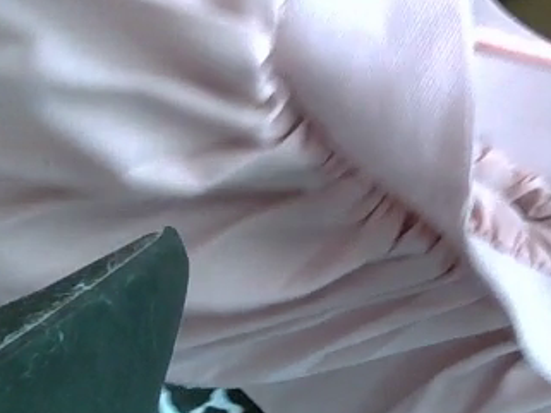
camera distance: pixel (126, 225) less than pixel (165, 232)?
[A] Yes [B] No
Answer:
[B] No
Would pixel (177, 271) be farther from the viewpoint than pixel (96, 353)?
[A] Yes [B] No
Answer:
[A] Yes
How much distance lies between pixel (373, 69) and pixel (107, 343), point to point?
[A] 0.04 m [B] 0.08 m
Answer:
[B] 0.08 m
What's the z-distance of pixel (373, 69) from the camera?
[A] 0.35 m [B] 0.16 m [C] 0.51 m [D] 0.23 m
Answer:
[B] 0.16 m
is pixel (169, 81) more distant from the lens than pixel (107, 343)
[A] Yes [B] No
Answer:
[A] Yes
